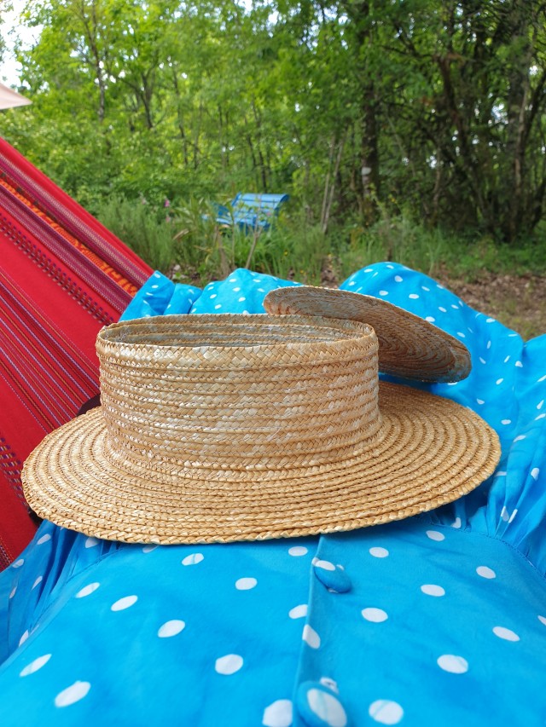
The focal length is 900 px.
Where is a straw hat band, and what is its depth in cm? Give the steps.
Position in the image: (241, 395)
Edge pixels: (102, 405), (376, 387)
Size in pixels = √((376 − 102)² + (405 − 387)²) = 275 px
Real size ≈ 18.4 cm
Depth = focal length × real size / size in pixels = 900 × 18.4 / 275 = 60.2 cm
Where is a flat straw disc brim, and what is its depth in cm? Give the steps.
Position in the image: (264, 499)
Edge pixels: (29, 502), (496, 461)
Size in pixels = √((496 − 29)² + (502 − 461)²) = 469 px
Real size ≈ 31.2 cm
Depth = focal length × real size / size in pixels = 900 × 31.2 / 469 = 59.9 cm
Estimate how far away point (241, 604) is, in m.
0.487
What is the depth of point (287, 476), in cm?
59.8
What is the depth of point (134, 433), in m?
0.619
